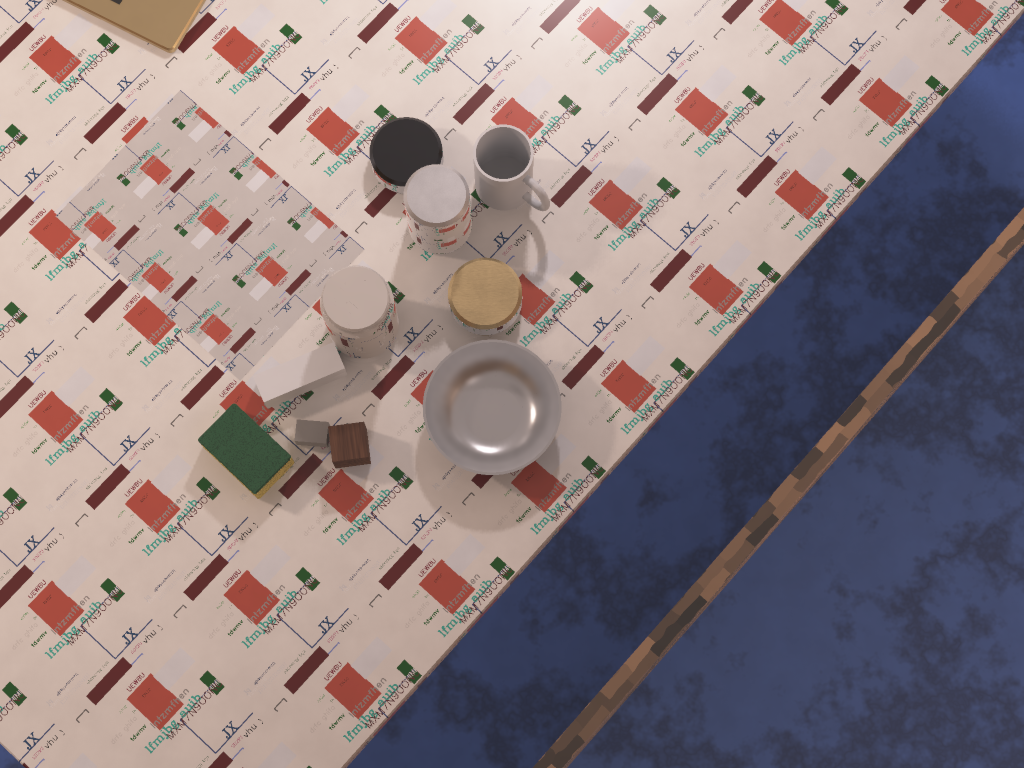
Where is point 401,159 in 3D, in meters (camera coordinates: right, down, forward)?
(-0.128, -0.259, 2.227)

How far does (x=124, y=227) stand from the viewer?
7.368ft

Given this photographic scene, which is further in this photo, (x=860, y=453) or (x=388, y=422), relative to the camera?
(x=860, y=453)

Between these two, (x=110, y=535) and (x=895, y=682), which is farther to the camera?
(x=895, y=682)

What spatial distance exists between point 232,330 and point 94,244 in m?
0.194

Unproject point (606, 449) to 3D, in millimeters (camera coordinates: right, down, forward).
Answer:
(107, 74, 2185)

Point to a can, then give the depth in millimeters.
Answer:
[485, 296], 2189 millimeters

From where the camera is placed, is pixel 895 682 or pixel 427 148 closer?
pixel 427 148

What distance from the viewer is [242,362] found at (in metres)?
2.209

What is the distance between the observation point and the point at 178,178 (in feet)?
7.412

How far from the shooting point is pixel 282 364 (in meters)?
2.174

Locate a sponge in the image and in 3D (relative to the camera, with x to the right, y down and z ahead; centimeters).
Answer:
(246, 451), at (-29.6, 7.5, 214.6)

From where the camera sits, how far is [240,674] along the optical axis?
2128mm

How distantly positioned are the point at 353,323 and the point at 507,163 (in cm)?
30.2

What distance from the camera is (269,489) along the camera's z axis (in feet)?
7.137

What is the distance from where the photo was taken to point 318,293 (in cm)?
222.7

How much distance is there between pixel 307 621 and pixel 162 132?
604 millimetres

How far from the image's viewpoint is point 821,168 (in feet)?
7.414

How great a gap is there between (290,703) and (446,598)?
0.677 feet
